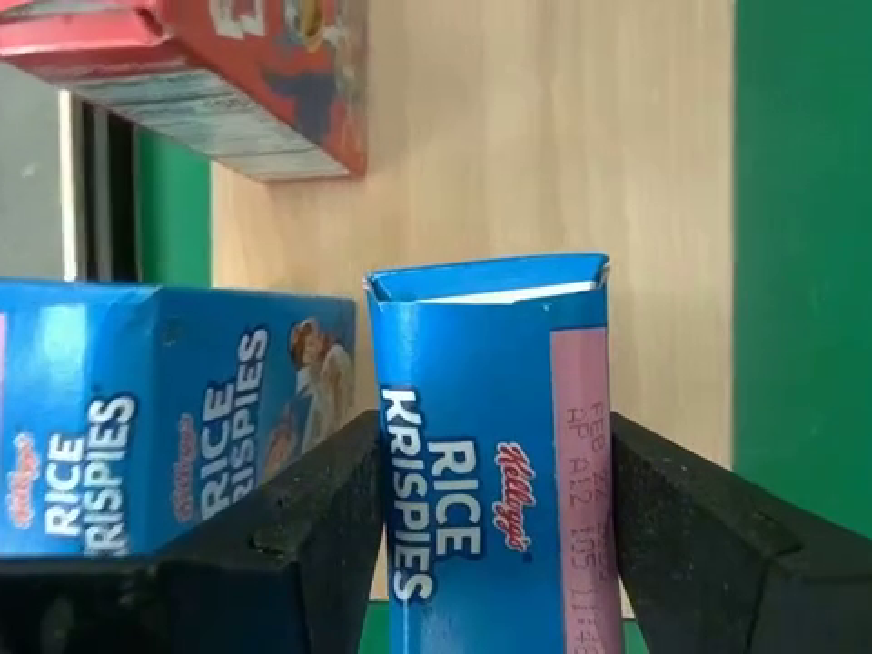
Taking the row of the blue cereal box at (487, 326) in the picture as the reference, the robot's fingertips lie below it.
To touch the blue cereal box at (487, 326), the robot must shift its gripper 0 inches left, 1 inch up and 1 inch back.
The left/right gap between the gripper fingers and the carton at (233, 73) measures 2 inches left.
